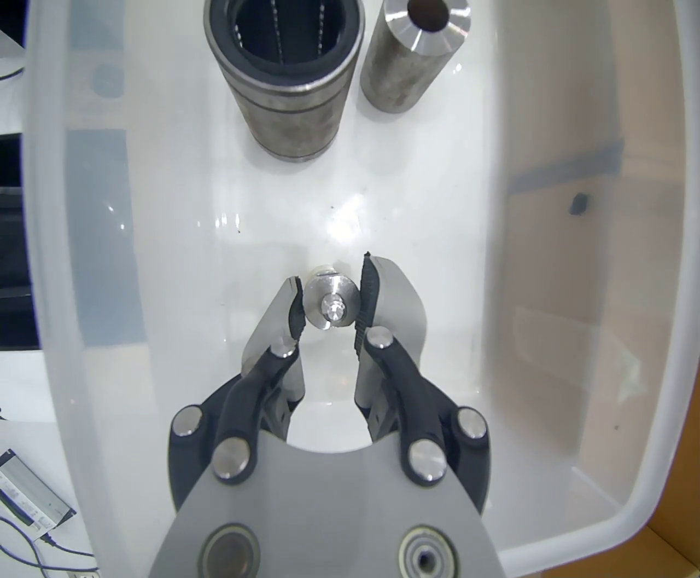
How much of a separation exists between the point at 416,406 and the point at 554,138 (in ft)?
0.479

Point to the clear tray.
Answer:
[629,514]

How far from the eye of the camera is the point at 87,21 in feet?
0.413

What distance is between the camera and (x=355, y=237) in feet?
0.520

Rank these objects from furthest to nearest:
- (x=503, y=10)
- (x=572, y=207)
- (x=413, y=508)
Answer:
(x=503, y=10)
(x=572, y=207)
(x=413, y=508)

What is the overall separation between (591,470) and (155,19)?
320 mm

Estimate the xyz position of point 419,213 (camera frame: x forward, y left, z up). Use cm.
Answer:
(16.0, -5.0, 4.2)

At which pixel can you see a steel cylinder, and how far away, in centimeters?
[414,56], 10.1 centimeters

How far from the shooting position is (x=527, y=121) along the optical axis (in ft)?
0.445

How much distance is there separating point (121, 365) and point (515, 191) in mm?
262

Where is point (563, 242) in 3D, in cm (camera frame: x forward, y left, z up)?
(12.1, -11.1, 1.9)

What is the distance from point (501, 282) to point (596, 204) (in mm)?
69

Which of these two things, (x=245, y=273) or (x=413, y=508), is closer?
(x=413, y=508)

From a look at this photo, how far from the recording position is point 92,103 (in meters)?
0.133

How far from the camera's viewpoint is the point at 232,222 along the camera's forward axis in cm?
15.0

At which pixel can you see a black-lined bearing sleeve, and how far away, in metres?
(285, 83), 0.081 metres

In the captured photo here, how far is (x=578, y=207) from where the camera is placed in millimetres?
112

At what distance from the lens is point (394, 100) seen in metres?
0.134

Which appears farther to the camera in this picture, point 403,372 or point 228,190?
point 228,190

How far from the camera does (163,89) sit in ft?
0.445
